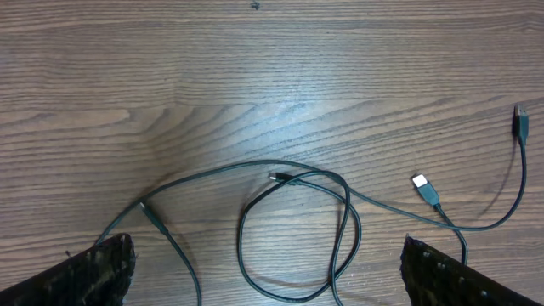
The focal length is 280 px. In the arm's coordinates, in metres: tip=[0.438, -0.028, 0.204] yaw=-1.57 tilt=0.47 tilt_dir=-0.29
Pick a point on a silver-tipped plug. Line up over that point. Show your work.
Silver-tipped plug: pixel (421, 182)
Going straight down, the gripper lands at: (244, 182)
Error right in the image ≈ 0.211 m
Error up in the image ≈ 0.000 m
Image right, in the arm's axes = (cos(yaw), sin(yaw)) = (cos(-1.57), sin(-1.57)) = (0.001, -1.000)
Image up, in the arm's axes = (-sin(yaw), cos(yaw)) = (1.000, 0.001)
Move = error right × image right + error up × image up = 0.211 × (0.001, -1.000) + 0.000 × (1.000, 0.001) = (0.000, -0.211) m
Target = tip + move = (0.438, -0.028) + (0.000, -0.211) = (0.438, -0.239) m
Length of the move = √(0.000² + (-0.211)²) = 0.211 m
Lined up already (within 0.02 m)? 0.211 ≥ 0.02, so no
